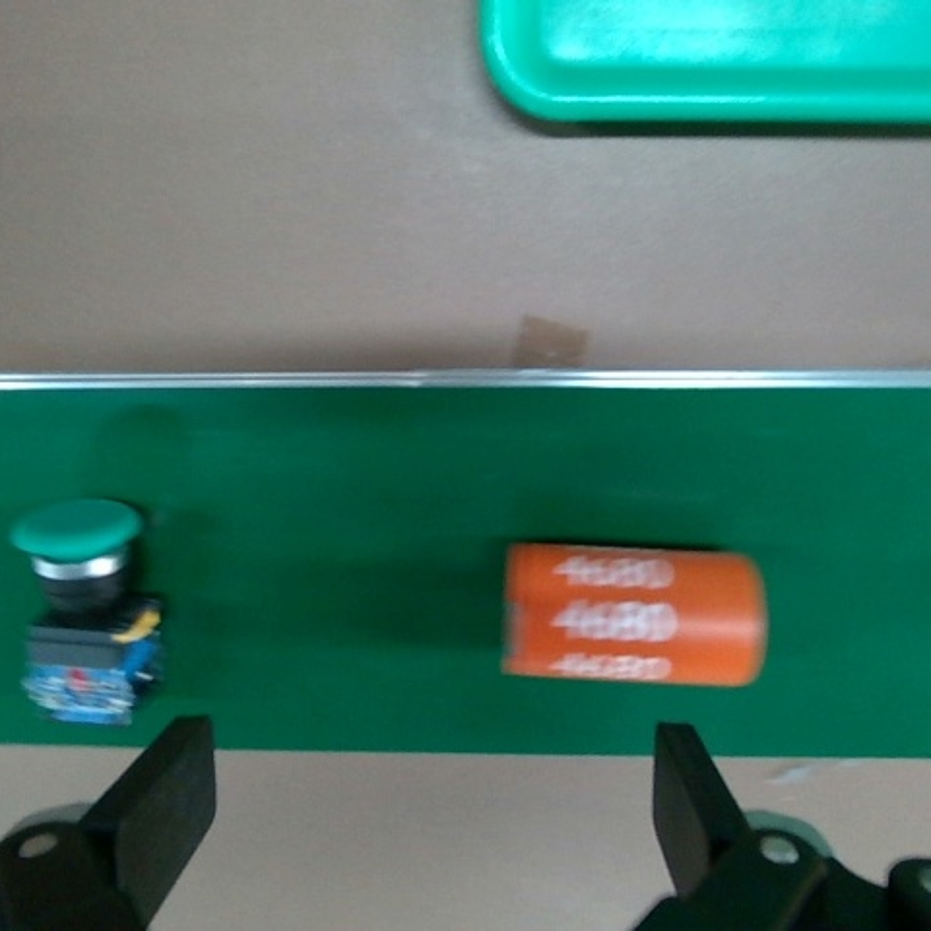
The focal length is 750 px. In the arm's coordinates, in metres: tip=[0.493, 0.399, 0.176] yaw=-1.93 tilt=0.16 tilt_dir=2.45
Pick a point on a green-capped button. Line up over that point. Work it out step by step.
Green-capped button: at (68, 532)
Spot straight below the gripper: (472, 553)
Error right in the picture ≈ -0.138 m
Error up in the picture ≈ 0.013 m
Picture right, in the arm's axes = (cos(yaw), sin(yaw)) = (cos(-1.93), sin(-1.93)) = (-0.352, -0.936)
Picture up, in the arm's axes = (-sin(yaw), cos(yaw)) = (0.936, -0.352)
Move = error right · picture right + error up · picture up = -0.138 · (-0.352, -0.936) + 0.013 · (0.936, -0.352) = (0.061, 0.125) m
Target = tip + move = (0.493, 0.399) + (0.061, 0.125) = (0.554, 0.524) m
Length of the move = √(0.061² + 0.125²) = 0.139 m
Lined up to begin with (within 0.02 m)? 0.139 ≥ 0.02, so no
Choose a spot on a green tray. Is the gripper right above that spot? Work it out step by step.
Green tray: at (569, 59)
Spot straight below the gripper: (472, 553)
Error right in the picture ≈ 0.036 m
Error up in the picture ≈ 0.175 m
Picture right, in the arm's axes = (cos(yaw), sin(yaw)) = (cos(-1.93), sin(-1.93)) = (-0.352, -0.936)
Picture up, in the arm's axes = (-sin(yaw), cos(yaw)) = (0.936, -0.352)
Move = error right · picture right + error up · picture up = 0.036 · (-0.352, -0.936) + 0.175 · (0.936, -0.352) = (0.151, -0.095) m
Target = tip + move = (0.493, 0.399) + (0.151, -0.095) = (0.644, 0.304) m
Length of the move = √(0.151² + (-0.095)²) = 0.178 m
Lined up (within 0.02 m)? 0.178 ≥ 0.02, so no
